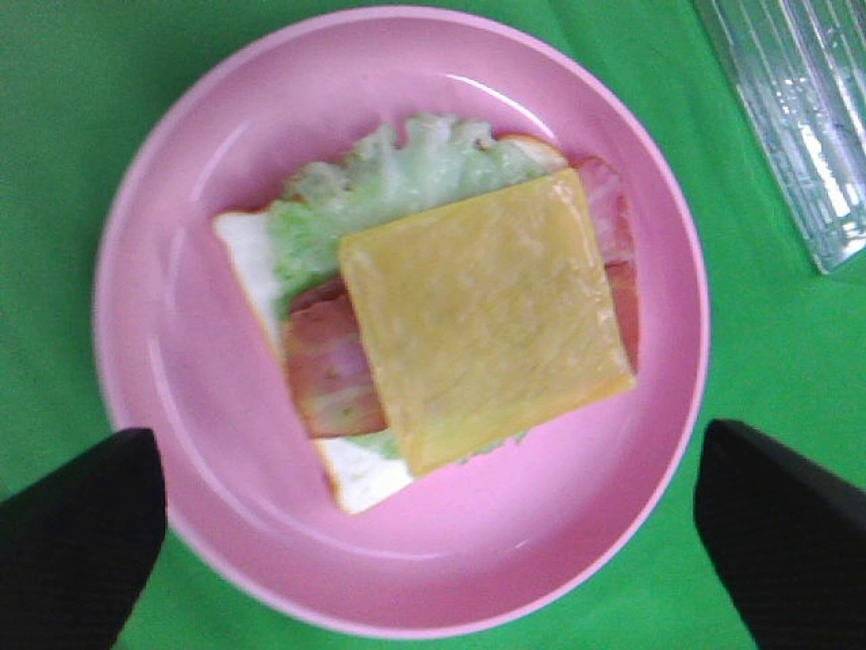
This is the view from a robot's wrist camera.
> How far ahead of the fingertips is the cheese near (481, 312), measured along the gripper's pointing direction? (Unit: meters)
0.099 m.
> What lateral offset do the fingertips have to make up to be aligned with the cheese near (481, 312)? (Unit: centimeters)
1.8 cm to the right.
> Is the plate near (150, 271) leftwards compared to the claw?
Yes.
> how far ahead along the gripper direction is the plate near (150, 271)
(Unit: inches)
3.8 in.
